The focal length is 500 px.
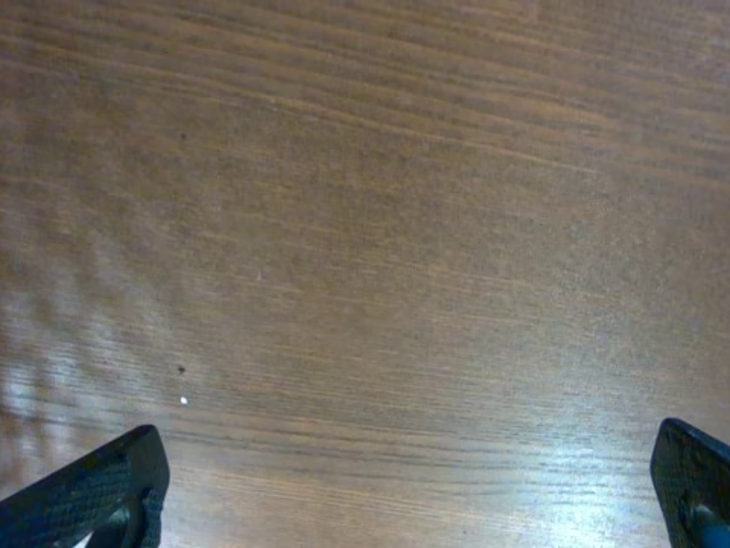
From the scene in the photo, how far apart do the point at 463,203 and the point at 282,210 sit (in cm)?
7.8

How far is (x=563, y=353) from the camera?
0.224m

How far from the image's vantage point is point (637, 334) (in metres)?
0.218

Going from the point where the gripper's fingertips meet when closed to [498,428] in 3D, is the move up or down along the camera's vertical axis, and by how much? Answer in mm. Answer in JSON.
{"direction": "down", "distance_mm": 42}

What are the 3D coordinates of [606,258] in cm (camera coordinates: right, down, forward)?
(10.7, -0.7, 21.0)

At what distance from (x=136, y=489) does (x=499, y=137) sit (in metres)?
0.174

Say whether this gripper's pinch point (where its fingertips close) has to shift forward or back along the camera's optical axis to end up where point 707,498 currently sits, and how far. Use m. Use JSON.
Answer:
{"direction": "back", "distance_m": 0.023}

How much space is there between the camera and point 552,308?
218mm

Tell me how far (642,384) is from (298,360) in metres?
0.165

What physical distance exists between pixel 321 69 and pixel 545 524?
24.7 centimetres

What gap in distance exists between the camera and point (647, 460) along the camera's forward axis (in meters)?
0.236

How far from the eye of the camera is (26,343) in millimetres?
245

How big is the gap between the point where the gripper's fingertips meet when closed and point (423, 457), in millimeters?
163

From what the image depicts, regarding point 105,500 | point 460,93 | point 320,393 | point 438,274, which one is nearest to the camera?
point 105,500

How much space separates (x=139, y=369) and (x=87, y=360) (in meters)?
0.024

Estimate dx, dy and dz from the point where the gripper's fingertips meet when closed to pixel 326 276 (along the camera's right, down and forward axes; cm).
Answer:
(-2.5, -3.3, 12.9)

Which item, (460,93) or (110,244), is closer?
(460,93)

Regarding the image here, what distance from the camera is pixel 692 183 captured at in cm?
19.7

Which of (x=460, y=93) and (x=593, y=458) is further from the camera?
(x=593, y=458)

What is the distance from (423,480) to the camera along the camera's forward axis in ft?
0.818

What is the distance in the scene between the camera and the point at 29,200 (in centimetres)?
22.5

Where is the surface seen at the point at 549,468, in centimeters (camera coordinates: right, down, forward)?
(9.4, 9.8, 24.2)

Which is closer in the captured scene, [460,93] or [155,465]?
[155,465]

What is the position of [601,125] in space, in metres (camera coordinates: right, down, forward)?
(0.098, -0.061, 0.195)

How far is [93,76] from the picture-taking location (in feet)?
0.684

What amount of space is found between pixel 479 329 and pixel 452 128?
9.0 centimetres

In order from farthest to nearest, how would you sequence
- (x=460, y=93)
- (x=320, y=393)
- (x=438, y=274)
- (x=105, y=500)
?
1. (x=320, y=393)
2. (x=438, y=274)
3. (x=460, y=93)
4. (x=105, y=500)
